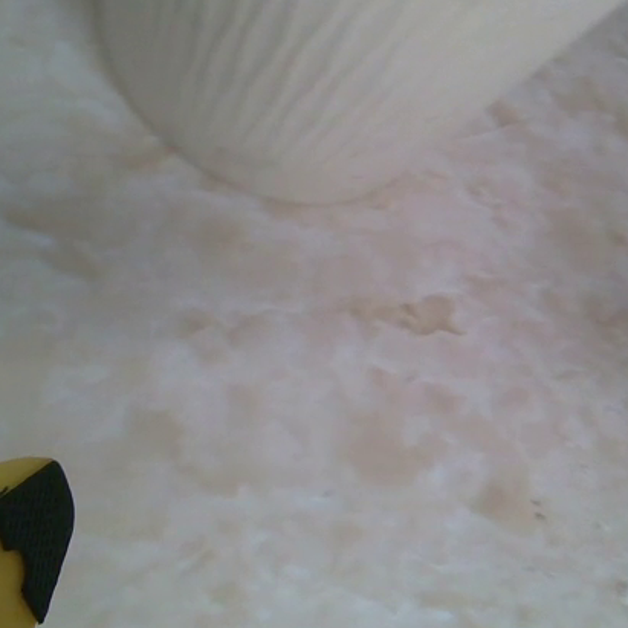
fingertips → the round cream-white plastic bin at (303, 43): 0.186 meters
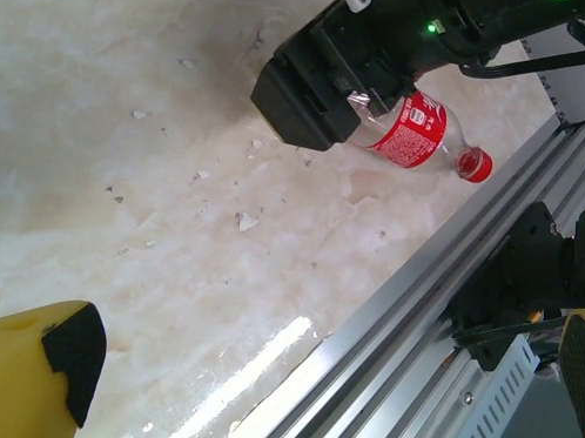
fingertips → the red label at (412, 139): 0.268 meters
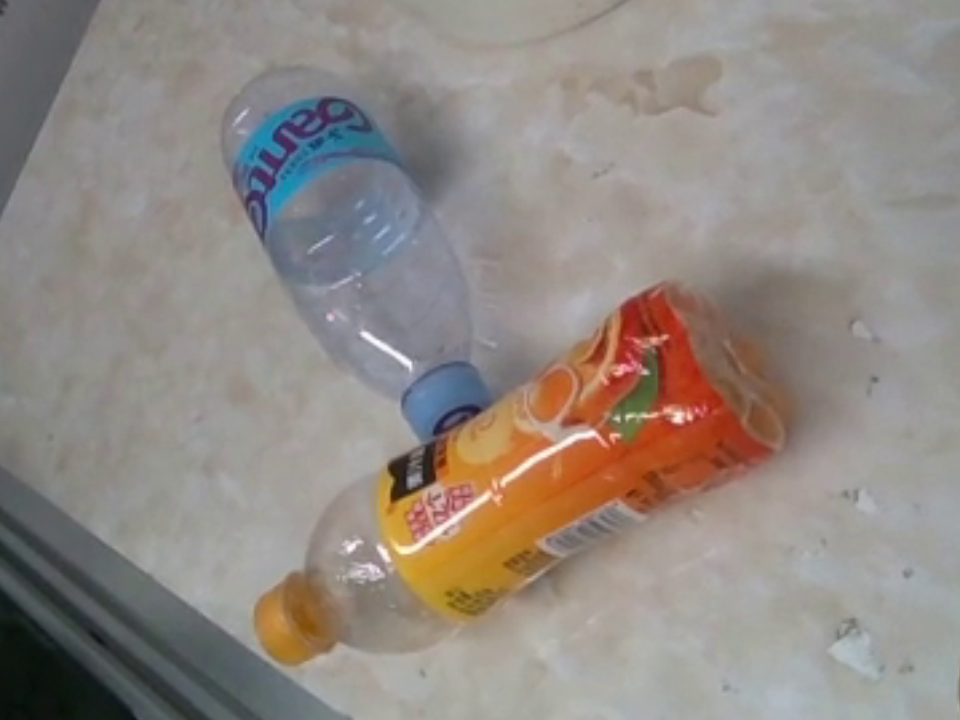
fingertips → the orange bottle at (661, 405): 0.222 meters
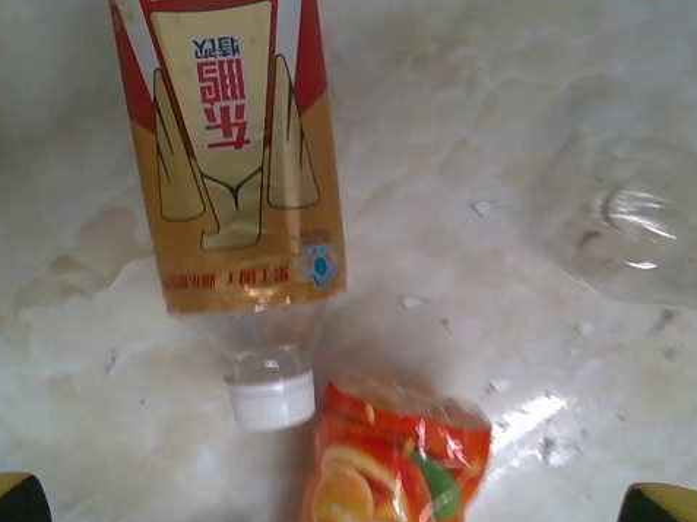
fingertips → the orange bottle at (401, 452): 0.099 meters
